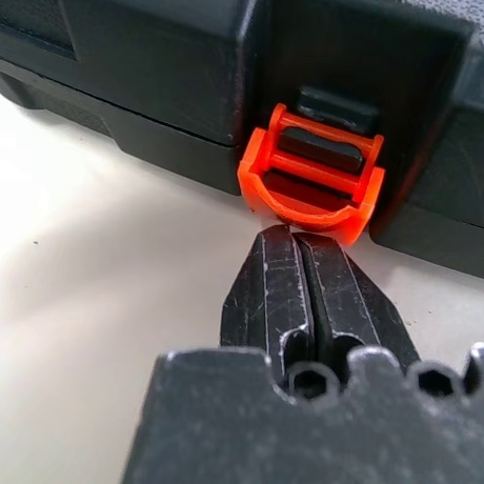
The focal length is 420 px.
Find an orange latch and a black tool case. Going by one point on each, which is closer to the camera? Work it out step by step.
Orange latch: pixel (311, 195), depth ≈ 9.1 cm
Black tool case: pixel (480, 74), depth ≈ 6.4 cm
Compare the depths: 6.4 < 9.1
Closer: black tool case
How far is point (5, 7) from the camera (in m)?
0.090
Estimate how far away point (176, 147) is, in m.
0.102
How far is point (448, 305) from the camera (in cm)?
10.8
